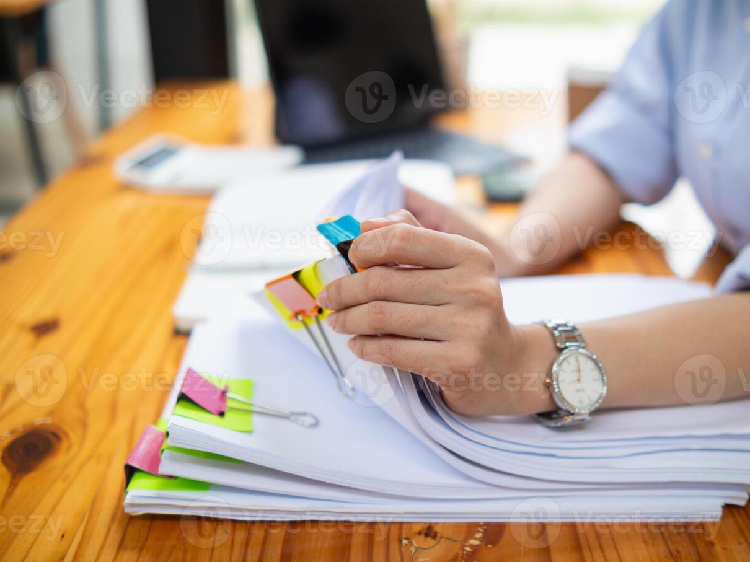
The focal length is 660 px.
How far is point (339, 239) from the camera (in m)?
0.45
